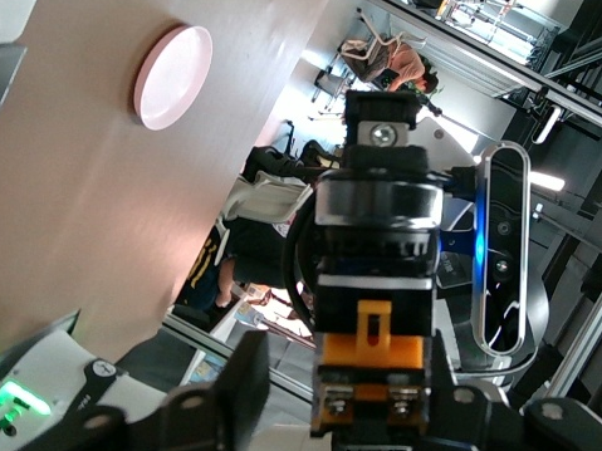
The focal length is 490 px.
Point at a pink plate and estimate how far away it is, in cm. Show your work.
Location: (176, 64)
Endpoints: (149, 127), (193, 27)
Size in pixels = √((193 − 149)² + (127 − 27)²) = 109 px
Actual size ≈ 17.5 cm
Depth = focal length × actual size ÷ size in pixels = 490 × 17.5 ÷ 109 = 78.7 cm
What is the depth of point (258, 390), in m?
0.148
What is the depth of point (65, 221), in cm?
70.9
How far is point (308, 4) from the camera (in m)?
1.274
